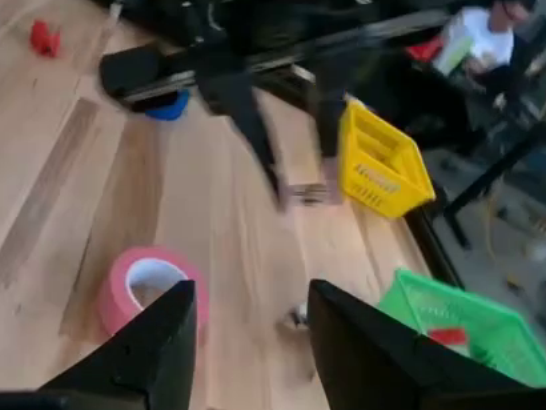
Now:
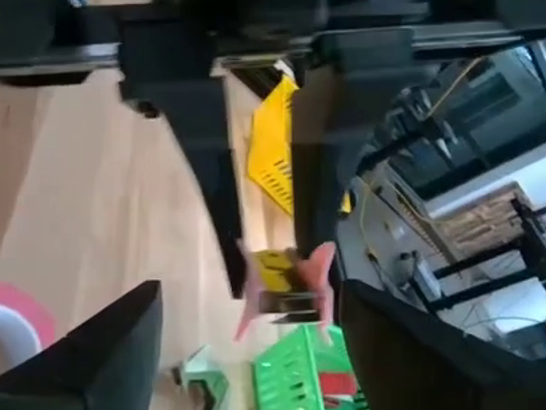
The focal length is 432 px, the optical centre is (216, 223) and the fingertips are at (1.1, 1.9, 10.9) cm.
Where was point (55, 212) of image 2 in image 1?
[184, 215]
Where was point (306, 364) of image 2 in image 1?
[411, 317]
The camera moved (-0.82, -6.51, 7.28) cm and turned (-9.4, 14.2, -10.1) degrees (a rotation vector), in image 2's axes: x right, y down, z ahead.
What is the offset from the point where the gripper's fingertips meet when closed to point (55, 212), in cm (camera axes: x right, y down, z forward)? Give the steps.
Match in image 1: (184, 215)
Lens distortion: small
Without the rotation = (184, 215) rotated by (9.4, -14.2, 10.1) degrees = (79, 125)
Shift in y = 125 - 212 = -87 px
Pixels from centre = 125 - 223 = -98 px
Depth = (focal length * move down - pixels from centre * move ahead) / shift = (432 * (-6.51) - (-98) * 7.28) / (-87) = (-2812.32 - (-713.44)) / (-87) = -2098.88 / (-87) = 24.1 cm
Right of the camera = (x - centre x) * depth / focal length = (55 - 216) * 24.1 / 432 = -9.0 cm
Down from the camera = (y - centre y) * depth / focal length = (212 - 223) * 24.1 / 432 = -0.6 cm
From the fingertips = (right, down, depth) - fingertips = (-9.0, -0.6, 24.1) - (1.1, 1.9, 10.9) = (-10.1, -2.5, 13.2) cm
Is that point where the fingertips would close? no
